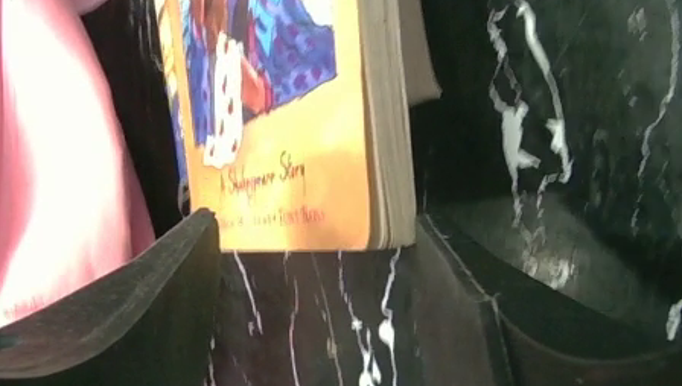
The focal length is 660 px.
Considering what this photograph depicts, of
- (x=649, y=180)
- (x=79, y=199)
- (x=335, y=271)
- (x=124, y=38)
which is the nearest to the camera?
(x=649, y=180)

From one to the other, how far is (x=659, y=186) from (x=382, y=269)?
93mm

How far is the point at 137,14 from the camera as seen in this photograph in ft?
1.138

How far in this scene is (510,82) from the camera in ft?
0.535

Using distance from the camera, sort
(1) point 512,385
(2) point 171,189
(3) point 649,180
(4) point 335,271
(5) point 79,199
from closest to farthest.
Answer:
(1) point 512,385, (3) point 649,180, (4) point 335,271, (5) point 79,199, (2) point 171,189

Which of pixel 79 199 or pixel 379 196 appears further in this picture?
pixel 79 199

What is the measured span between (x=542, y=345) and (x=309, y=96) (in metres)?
0.104

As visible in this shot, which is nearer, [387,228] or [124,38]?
[387,228]

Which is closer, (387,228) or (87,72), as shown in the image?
(387,228)

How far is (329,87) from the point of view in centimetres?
15.3

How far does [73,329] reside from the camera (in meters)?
0.080

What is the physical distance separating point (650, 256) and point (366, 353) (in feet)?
0.346

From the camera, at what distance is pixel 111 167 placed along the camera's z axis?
288 mm

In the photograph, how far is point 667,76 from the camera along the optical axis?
0.133 metres

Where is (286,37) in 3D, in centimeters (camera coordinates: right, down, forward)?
(-1.4, -4.0, 16.8)

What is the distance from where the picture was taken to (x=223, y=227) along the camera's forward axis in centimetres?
21.9

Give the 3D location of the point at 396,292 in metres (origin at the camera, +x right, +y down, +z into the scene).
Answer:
(0.017, 0.030, 0.205)

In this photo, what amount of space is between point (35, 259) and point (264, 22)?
17.4 cm

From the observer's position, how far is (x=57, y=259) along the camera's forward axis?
0.927 feet

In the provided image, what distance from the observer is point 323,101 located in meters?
0.157

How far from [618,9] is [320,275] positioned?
0.137 m

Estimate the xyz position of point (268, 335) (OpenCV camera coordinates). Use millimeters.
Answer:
(-29, 57, 270)

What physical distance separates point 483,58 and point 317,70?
4.4cm
